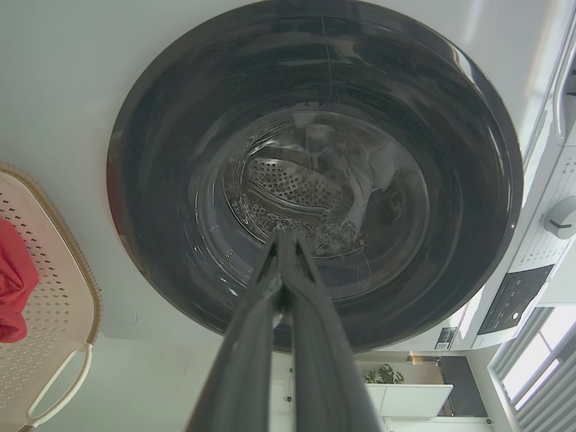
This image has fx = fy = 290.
Q1. How far do you reckon pixel (547, 43) is from pixel (296, 203)? [cm] Spell it out.
A1. Twenty-nine centimetres.

Q2. Would pixel (509, 204) be farther from the viewpoint than pixel (547, 43)?
A2. Yep.

Q3. what is the distance from camera to pixel (168, 296) minus the distance to pixel (114, 216)
[cm] Spell it out.
A3. Eight centimetres.

Q4. Pixel (40, 300) — depth? [cm] Spell it out.
A4. Forty-one centimetres.

